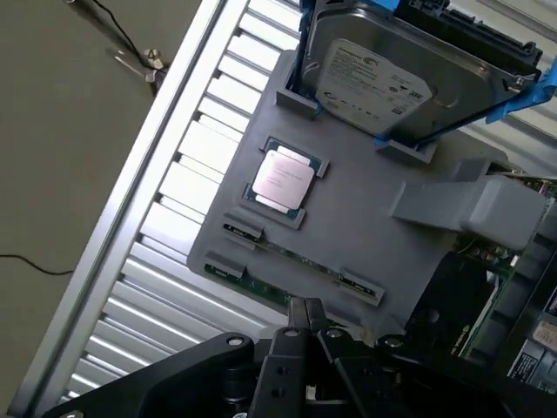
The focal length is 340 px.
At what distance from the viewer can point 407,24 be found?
0.143 meters

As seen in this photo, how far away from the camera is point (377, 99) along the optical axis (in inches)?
8.54

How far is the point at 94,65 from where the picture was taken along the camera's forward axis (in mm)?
1109

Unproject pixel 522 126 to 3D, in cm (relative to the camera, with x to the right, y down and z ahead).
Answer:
(21.7, -7.7, 30.0)

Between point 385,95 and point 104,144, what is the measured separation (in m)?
1.126

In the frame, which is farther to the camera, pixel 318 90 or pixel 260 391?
pixel 318 90

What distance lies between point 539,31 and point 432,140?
0.160 meters

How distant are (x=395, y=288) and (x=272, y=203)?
131 mm

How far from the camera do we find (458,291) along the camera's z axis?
0.790ft

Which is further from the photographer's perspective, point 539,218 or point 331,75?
point 331,75

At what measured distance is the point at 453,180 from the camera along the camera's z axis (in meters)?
0.291

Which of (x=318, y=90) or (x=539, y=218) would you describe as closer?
(x=539, y=218)

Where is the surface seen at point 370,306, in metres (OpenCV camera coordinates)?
(0.081, 0.081, 0.299)

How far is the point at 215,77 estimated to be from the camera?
29.9 centimetres

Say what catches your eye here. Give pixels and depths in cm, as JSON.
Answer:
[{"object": "ram", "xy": [256, 286], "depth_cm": 28.6}, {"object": "silver processor", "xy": [284, 179], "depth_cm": 28.1}, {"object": "grey holder", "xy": [382, 236], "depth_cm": 29.7}]

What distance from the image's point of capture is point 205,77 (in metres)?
0.297

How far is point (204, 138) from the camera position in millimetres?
299

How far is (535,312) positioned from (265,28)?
0.339 meters
